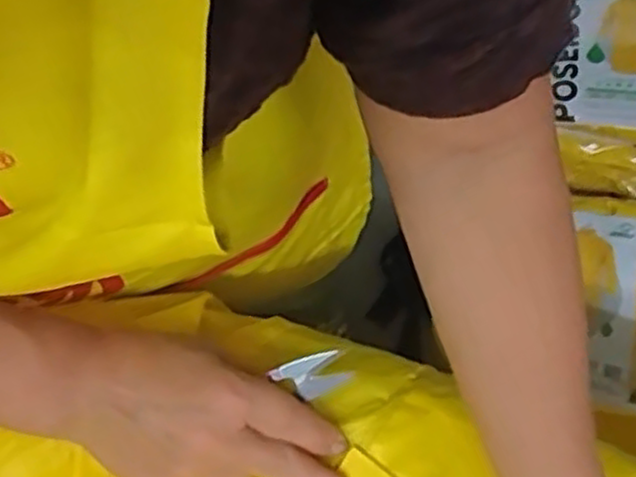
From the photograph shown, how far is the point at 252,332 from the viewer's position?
17.41 inches

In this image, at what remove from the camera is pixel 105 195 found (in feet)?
0.832

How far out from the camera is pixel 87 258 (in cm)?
28.1

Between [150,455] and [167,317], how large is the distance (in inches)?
3.44

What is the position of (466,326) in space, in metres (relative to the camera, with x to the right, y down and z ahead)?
(0.069, 0.041, 0.346)

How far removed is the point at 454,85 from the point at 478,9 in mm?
36

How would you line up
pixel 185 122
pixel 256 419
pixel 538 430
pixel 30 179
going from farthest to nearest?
pixel 256 419 > pixel 538 430 > pixel 30 179 > pixel 185 122

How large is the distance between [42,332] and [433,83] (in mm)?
214

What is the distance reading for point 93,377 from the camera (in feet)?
1.200

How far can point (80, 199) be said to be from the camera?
0.844 ft

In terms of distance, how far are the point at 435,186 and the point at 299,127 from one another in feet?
0.396

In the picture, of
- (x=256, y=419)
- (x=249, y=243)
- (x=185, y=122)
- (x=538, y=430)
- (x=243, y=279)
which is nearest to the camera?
(x=185, y=122)

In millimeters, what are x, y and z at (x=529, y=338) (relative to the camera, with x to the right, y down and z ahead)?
(95, 45, 333)

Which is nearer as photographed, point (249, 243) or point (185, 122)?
point (185, 122)

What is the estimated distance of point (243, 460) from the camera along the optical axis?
37.2 cm

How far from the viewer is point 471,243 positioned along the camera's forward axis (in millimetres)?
340

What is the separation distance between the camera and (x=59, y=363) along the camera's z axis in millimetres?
359

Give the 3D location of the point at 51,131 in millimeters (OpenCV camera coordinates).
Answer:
(-85, -35, 250)

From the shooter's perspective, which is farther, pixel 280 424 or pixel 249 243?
pixel 249 243

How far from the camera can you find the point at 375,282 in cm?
126.9

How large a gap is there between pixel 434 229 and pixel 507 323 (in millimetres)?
54

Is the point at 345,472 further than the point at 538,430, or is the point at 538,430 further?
the point at 345,472

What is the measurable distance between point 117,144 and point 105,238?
4.6 cm
